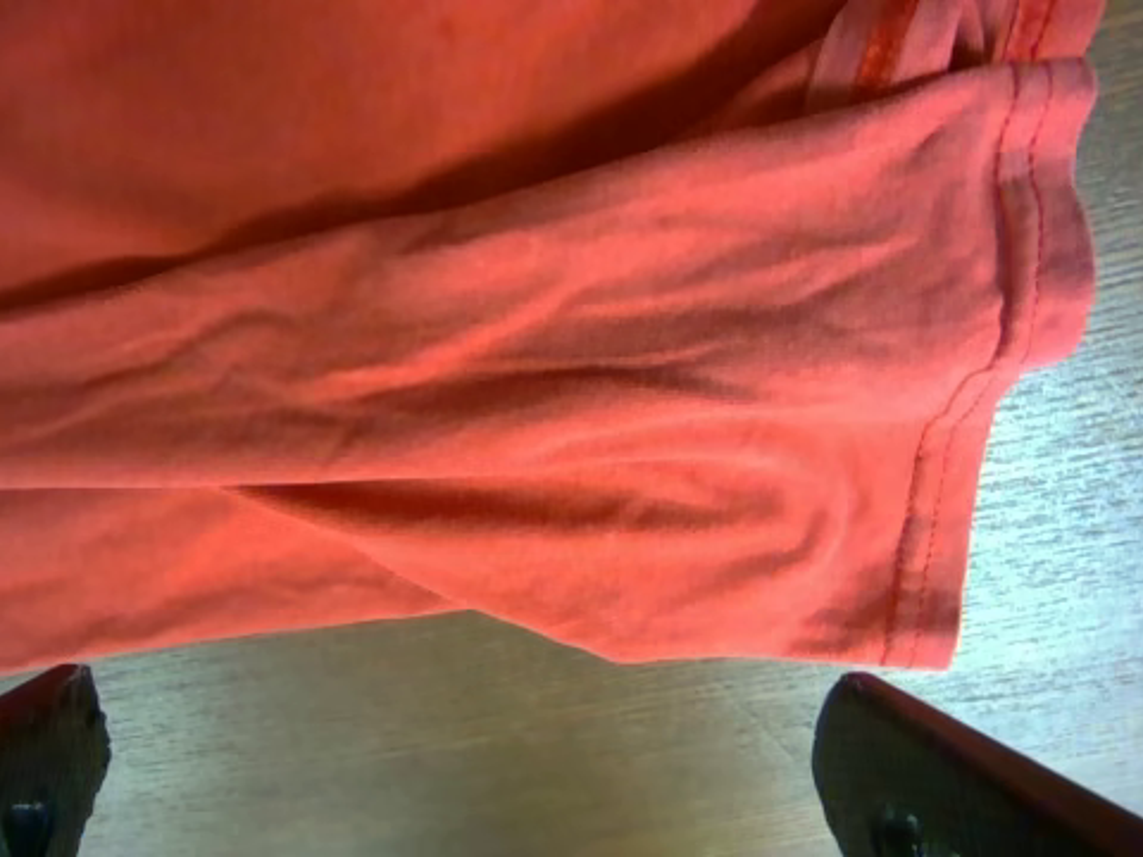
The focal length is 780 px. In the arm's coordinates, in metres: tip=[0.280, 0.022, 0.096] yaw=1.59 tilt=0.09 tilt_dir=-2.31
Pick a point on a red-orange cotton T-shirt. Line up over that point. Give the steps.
Red-orange cotton T-shirt: at (294, 313)
Where the gripper would land: (488, 416)
Gap right in the image ≈ -0.049 m
Gap up in the image ≈ 0.025 m
Image right, in the arm's axes = (cos(yaw), sin(yaw)) = (cos(1.59), sin(1.59)) = (-0.019, 1.000)
Image up, in the arm's axes = (-sin(yaw), cos(yaw)) = (-1.000, -0.019)
Move = gap right · image right + gap up · image up = -0.049 · (-0.019, 1.000) + 0.025 · (-1.000, -0.019) = (-0.024, -0.049) m
New position = tip + move = (0.280, 0.022) + (-0.024, -0.049) = (0.256, -0.027) m
Distance to move = √((-0.024)² + (-0.049)²) = 0.055 m
Lined up to begin with (within 0.02 m)? 0.055 ≥ 0.02, so no
